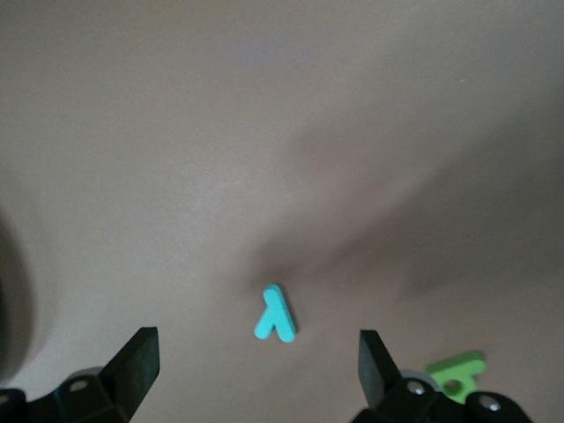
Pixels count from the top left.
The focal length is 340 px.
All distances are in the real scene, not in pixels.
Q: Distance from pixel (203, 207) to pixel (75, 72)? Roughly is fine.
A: Going straight from pixel (75, 72) to pixel (203, 207) covers 11 centimetres.
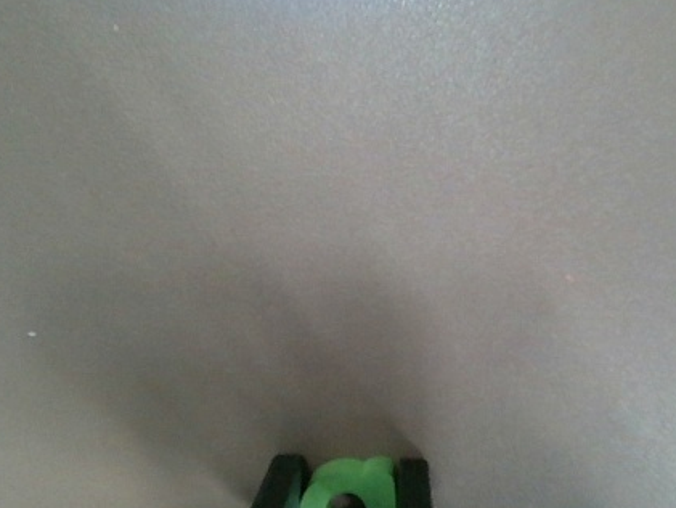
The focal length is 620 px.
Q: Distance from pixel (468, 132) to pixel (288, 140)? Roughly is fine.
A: Going straight from pixel (288, 140) to pixel (468, 132) covers 4 centimetres.
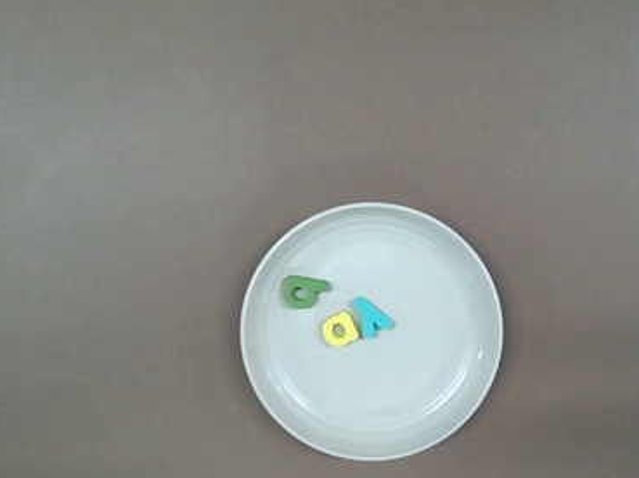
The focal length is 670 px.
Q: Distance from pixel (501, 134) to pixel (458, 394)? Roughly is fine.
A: Going straight from pixel (458, 394) to pixel (501, 134) covers 20 centimetres.
